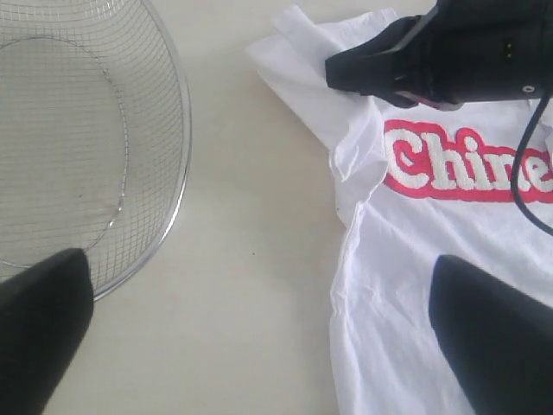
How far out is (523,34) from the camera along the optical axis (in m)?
0.218

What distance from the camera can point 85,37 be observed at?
0.409 metres

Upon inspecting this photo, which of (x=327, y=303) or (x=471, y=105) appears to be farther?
(x=471, y=105)

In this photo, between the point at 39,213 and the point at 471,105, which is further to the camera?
the point at 471,105

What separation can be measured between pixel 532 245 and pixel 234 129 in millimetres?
322

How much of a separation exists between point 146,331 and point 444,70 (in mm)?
266

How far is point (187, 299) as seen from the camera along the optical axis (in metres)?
0.328

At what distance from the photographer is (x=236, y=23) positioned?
1.526 feet

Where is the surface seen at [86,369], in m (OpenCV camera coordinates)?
(-0.127, 0.123, 0.292)

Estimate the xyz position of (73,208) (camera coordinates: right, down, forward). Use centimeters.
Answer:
(-15.8, 1.6, 33.7)

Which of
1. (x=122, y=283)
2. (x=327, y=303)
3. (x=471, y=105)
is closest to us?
(x=122, y=283)

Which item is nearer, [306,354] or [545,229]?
[306,354]

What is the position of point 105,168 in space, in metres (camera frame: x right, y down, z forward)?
(-0.141, -0.017, 0.358)

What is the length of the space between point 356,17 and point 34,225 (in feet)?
1.317

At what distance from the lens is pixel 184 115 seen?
34.0 cm

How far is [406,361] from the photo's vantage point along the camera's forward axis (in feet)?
1.139

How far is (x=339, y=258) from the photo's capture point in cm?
37.3

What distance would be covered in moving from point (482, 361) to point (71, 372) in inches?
11.16

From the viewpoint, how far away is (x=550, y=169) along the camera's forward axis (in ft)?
1.601

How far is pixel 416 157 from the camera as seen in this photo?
17.23 inches

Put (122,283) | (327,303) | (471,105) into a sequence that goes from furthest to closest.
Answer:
(471,105), (327,303), (122,283)

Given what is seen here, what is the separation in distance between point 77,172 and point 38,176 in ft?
0.092

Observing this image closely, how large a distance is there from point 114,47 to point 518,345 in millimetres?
421
